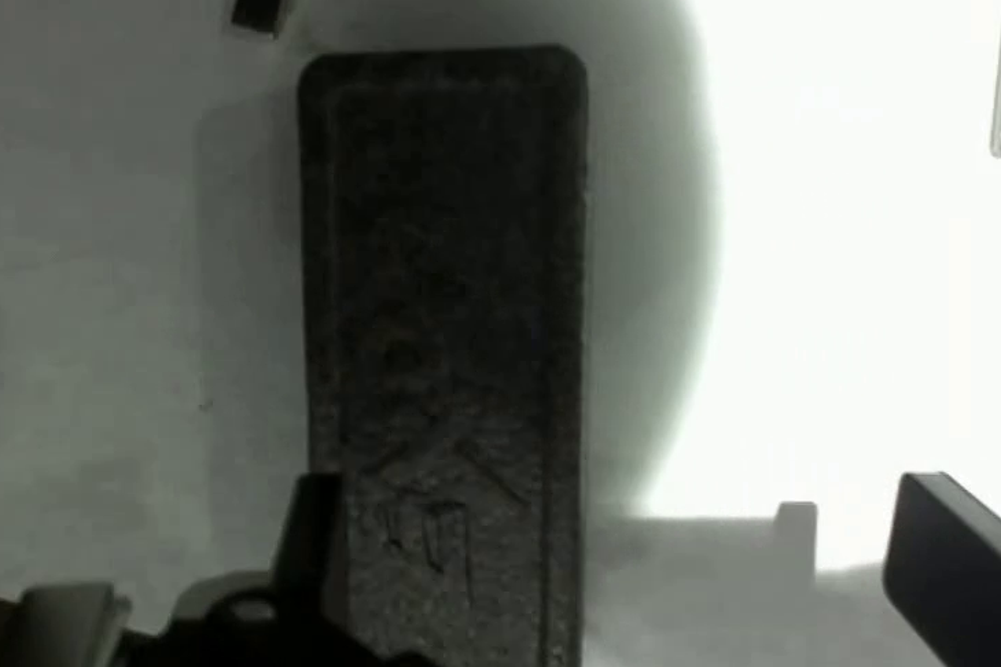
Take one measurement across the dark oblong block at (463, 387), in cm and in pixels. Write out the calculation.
Physical size: about 4.9 cm
Edges: (306, 387), (581, 387)
Size in pixels = 581 - 306 = 275 px
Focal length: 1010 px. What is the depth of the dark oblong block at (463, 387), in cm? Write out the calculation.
Depth = focal length * physical size / size in pixels = 1010 * 4.9 / 275 = 18.0 cm
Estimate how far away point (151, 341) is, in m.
0.217
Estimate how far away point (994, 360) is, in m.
0.188
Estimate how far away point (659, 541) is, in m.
0.203
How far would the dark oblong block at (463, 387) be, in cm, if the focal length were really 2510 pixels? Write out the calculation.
Depth = focal length * physical size / size in pixels = 2510 * 4.9 / 275 = 44.7 cm
